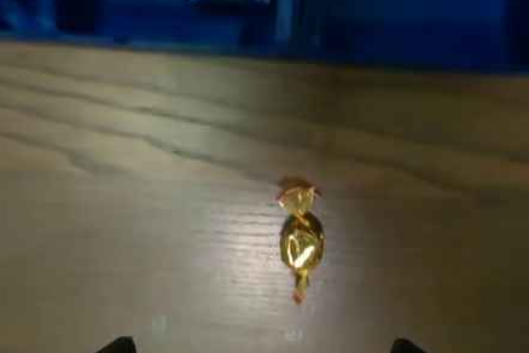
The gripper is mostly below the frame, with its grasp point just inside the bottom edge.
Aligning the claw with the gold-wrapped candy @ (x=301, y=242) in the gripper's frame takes 0.016 meters right and 0.029 meters down.
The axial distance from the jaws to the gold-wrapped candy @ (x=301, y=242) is 0.094 meters.
